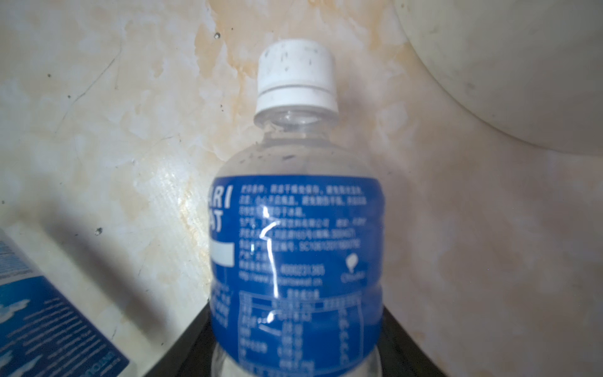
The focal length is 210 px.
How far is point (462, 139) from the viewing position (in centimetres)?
11.6

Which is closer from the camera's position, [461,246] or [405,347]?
[405,347]

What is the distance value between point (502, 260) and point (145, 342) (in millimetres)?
198

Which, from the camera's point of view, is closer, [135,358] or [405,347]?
[405,347]

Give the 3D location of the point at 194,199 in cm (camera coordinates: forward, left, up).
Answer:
(12.0, 5.5, -1.1)

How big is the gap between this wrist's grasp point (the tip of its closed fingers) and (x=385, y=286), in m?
0.055

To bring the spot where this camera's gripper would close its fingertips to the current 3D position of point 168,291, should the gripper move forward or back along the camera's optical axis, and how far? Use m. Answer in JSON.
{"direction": "forward", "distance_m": 0.023}

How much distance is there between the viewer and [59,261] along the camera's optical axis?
0.395ft

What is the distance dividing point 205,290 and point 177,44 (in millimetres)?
133

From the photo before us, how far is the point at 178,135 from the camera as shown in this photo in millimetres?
122

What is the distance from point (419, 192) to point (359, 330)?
85 millimetres

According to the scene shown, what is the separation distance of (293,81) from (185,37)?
0.319ft

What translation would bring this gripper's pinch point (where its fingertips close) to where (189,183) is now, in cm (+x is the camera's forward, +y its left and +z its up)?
(2.6, 5.7, 4.8)

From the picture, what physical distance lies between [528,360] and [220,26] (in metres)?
0.238

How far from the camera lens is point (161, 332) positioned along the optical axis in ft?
0.383

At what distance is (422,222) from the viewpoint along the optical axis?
11.5 cm

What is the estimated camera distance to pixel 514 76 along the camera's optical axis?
0.084m

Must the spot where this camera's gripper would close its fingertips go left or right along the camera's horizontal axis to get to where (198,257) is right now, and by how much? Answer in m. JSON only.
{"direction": "left", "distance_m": 0.052}

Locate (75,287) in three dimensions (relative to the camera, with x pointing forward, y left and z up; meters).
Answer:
(0.119, 0.123, -0.058)

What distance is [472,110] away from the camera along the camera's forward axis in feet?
0.370

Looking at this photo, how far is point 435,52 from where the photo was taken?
0.348 ft

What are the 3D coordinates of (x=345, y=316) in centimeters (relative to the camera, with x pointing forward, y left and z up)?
(5.3, -1.3, -3.3)

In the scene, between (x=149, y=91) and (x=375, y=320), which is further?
(x=149, y=91)

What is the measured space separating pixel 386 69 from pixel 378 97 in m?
0.016

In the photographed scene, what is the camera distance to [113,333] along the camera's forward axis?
11.7cm
